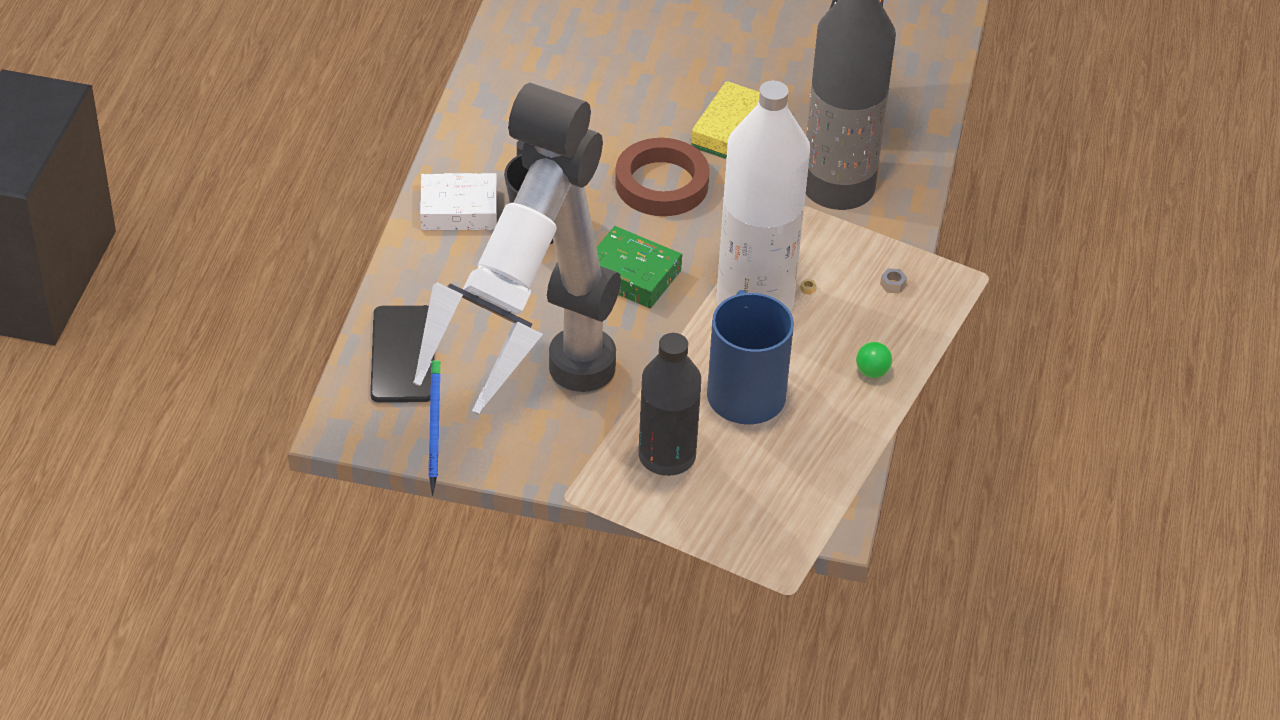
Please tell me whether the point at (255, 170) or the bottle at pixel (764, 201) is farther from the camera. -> Probably the point at (255, 170).
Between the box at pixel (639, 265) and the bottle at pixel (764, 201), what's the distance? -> Roughly 0.22 m.
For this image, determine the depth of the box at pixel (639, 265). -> I'd say 2.90 m.
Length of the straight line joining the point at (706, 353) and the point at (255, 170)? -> It comes to 1.55 m.
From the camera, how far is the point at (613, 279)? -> Roughly 2.72 m.
